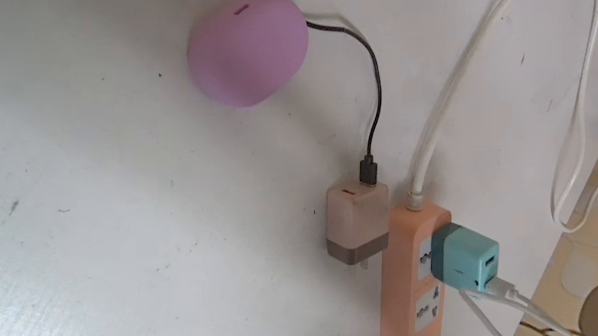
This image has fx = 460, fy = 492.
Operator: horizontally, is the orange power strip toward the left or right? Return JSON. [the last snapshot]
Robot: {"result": "right"}
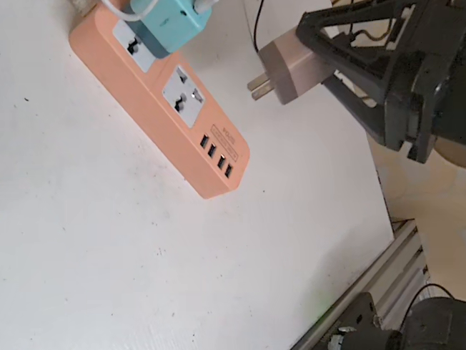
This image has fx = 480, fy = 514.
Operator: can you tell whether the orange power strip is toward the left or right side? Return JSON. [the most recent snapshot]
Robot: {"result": "left"}
